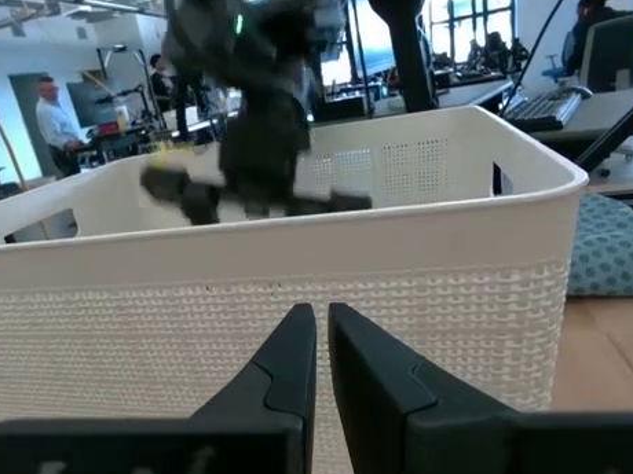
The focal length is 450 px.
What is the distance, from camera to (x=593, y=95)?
4.422 ft

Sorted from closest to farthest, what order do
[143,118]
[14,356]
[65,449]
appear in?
[65,449]
[14,356]
[143,118]

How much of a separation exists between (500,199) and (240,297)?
0.10 m

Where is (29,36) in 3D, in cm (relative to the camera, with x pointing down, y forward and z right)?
(-214.4, 444.3, -305.5)

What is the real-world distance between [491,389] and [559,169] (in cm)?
8.5

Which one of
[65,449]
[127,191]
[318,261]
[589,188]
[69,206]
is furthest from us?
[589,188]

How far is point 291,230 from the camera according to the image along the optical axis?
15.6cm

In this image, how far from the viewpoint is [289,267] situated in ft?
0.54

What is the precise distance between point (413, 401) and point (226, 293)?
12.2 cm

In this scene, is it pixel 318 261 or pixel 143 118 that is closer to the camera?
pixel 318 261

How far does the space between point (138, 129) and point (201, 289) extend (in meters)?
4.32

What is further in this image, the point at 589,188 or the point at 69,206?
the point at 589,188

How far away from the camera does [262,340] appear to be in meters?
0.18

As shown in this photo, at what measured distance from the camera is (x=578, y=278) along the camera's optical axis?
476 mm

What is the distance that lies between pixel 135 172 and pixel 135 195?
0.03 m

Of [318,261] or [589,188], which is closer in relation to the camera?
[318,261]

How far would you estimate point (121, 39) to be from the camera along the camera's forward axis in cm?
497.6

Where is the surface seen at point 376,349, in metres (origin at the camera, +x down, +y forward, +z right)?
(0.020, 0.080, 0.010)

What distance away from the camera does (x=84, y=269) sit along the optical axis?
0.18 m

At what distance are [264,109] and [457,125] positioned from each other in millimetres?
171

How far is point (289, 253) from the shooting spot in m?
0.16

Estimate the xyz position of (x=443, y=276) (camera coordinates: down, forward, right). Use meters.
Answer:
(0.014, 0.157, 0.043)

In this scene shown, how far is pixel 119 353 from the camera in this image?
0.20 m
